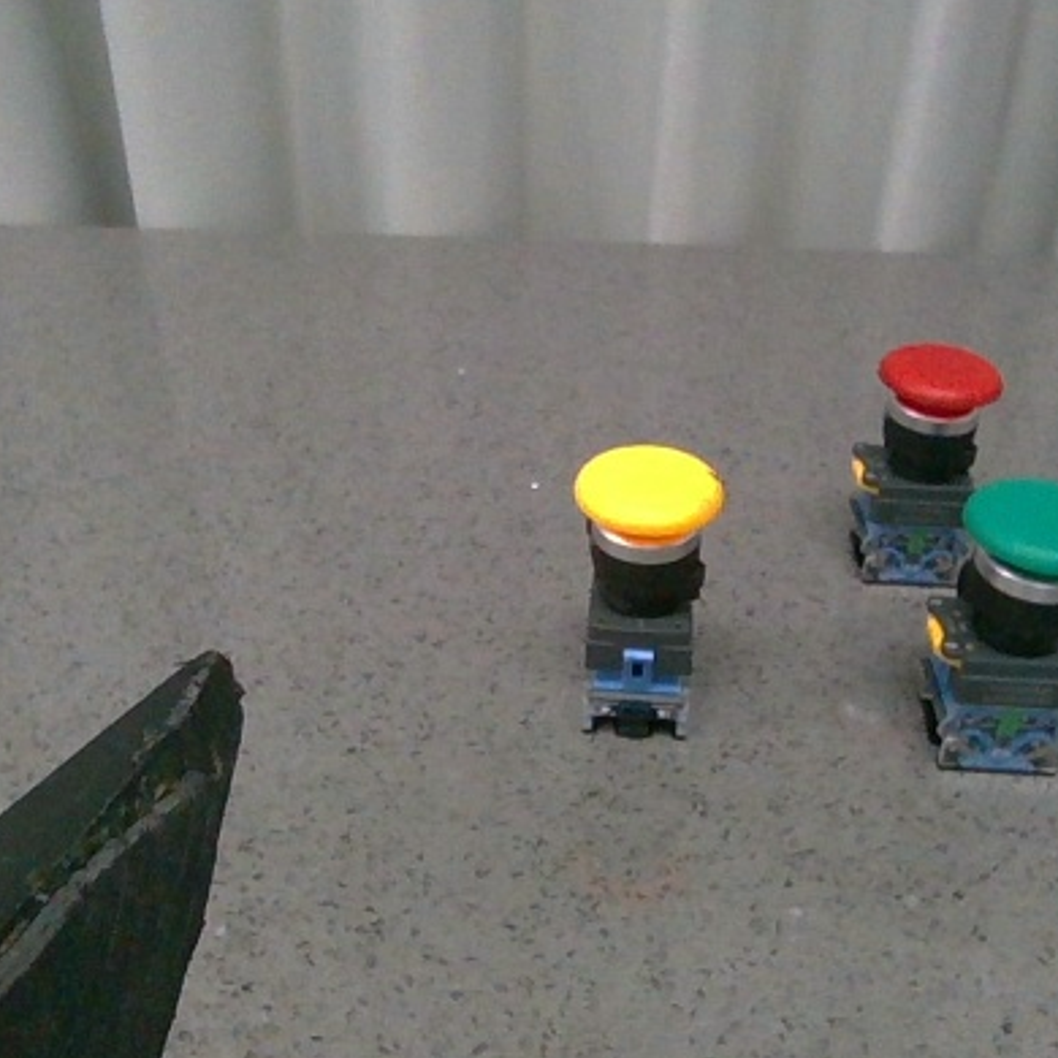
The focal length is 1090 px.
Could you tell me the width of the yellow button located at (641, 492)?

38 millimeters

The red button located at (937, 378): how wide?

37 millimeters

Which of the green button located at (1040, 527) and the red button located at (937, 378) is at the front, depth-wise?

the green button

